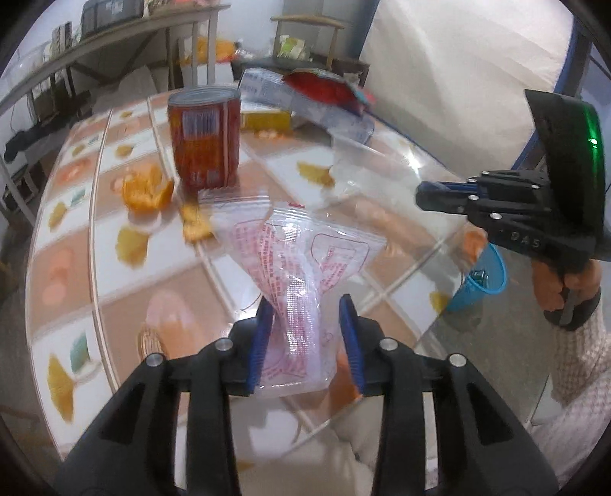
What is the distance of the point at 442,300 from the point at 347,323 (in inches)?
5.07

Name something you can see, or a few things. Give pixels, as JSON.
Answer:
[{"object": "printed bag", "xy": [301, 275]}]

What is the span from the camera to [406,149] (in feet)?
1.105

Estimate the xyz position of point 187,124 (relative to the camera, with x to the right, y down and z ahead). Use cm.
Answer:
(-9.3, -9.4, 14.9)

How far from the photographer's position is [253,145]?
28.3cm

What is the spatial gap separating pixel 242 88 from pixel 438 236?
326 millimetres

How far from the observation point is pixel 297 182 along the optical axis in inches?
9.70

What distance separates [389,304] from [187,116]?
214 mm

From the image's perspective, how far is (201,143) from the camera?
0.167 meters

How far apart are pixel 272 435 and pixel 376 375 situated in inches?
3.35

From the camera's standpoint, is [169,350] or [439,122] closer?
[169,350]

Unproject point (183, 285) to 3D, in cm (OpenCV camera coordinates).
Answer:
(-9.2, 3.0, 15.8)

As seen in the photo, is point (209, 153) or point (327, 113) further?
point (327, 113)

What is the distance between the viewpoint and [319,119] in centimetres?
28.9

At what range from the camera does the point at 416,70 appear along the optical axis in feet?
3.818

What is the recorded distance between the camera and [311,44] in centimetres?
133.7

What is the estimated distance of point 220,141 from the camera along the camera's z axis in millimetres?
175

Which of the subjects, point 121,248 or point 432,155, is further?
point 432,155
